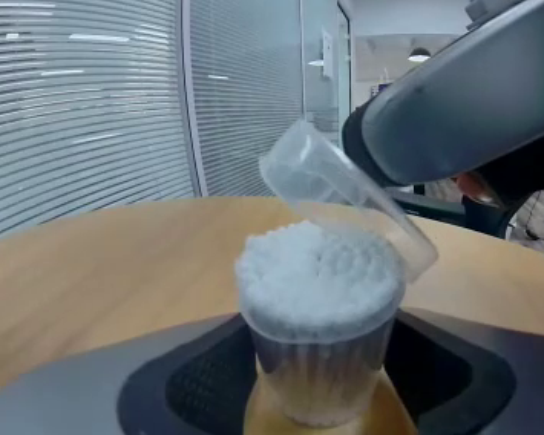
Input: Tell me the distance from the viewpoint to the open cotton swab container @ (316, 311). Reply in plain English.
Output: From where the picture was taken, the open cotton swab container @ (316, 311) is about 6.1 centimetres away.
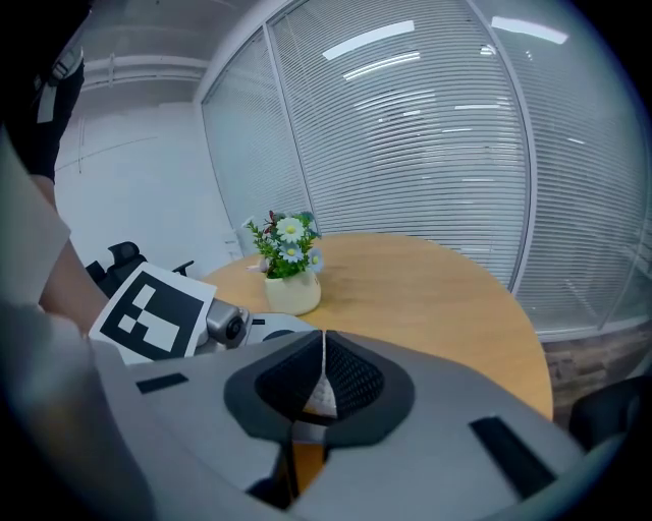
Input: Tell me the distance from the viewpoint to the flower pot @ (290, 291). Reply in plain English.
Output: From where the picture was taken, the flower pot @ (290, 291) is about 25.4 centimetres away.
